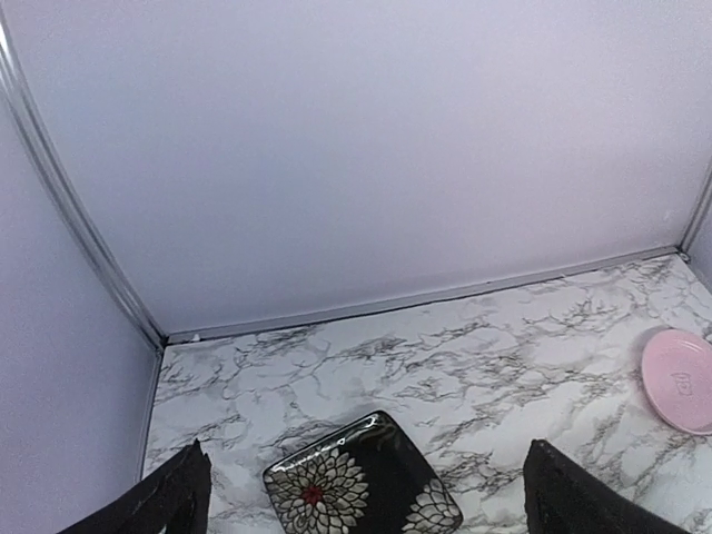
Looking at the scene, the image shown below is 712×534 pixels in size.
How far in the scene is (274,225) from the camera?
54.4cm

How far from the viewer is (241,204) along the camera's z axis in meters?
0.512

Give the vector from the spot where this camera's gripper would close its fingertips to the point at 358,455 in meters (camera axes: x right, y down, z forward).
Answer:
(-0.007, 0.183, 0.359)

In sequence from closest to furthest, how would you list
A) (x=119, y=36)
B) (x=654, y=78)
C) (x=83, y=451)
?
(x=119, y=36) → (x=83, y=451) → (x=654, y=78)

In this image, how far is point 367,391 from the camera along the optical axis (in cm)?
53.4

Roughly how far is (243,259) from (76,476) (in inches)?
16.61

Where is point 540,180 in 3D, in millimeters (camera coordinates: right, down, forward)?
(283, -150, 543)

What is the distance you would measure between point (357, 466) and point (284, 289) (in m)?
0.318

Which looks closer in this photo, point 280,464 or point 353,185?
point 280,464

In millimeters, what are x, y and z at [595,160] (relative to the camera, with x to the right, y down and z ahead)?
(388, -190, 525)

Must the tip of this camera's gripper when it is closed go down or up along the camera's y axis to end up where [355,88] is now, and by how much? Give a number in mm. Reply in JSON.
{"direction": "up", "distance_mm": 282}

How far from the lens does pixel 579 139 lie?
1.632ft

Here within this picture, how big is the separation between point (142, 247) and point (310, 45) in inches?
15.74

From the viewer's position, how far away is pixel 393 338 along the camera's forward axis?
59.9 cm

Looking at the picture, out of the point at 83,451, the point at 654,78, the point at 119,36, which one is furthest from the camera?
the point at 654,78

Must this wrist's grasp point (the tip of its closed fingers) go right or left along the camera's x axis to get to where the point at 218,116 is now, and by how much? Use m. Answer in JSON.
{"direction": "left", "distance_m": 0.183}

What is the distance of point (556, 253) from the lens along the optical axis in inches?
25.81

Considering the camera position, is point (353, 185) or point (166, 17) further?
point (353, 185)

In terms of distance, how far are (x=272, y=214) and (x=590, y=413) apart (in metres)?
0.550

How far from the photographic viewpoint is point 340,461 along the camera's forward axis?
1.469ft

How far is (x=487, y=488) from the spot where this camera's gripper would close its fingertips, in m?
0.412

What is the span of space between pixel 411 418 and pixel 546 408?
0.198 meters

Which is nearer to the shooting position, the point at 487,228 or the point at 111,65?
the point at 111,65

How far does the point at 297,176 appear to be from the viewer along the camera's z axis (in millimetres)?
496

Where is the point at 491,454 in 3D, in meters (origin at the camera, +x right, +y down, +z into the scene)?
(0.169, 0.237, 0.438)

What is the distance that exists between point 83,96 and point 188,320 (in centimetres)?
43.7

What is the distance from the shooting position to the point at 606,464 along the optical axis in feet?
1.286
